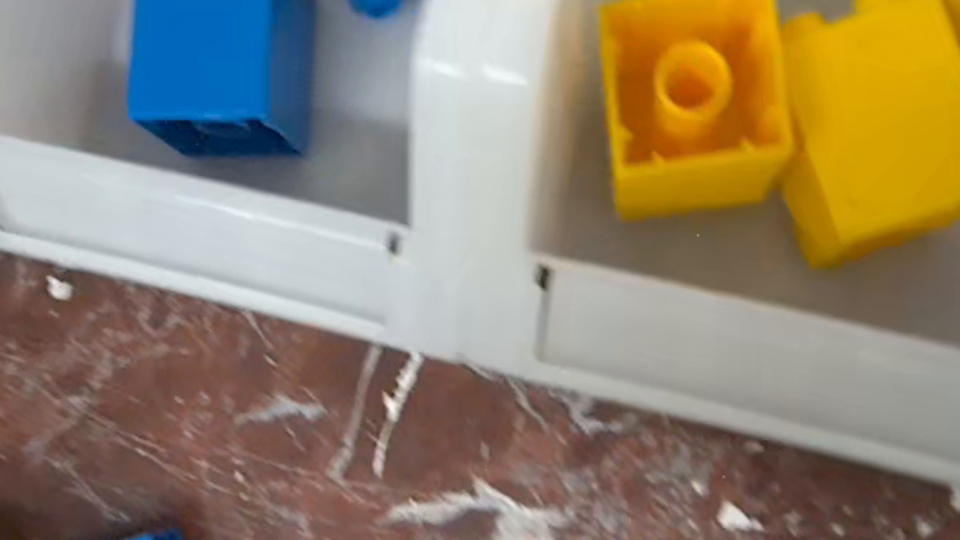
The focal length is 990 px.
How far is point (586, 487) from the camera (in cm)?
22.4
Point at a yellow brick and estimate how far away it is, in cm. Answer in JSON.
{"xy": [896, 166], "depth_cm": 18.5}
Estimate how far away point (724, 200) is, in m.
0.205
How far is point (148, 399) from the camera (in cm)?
24.4
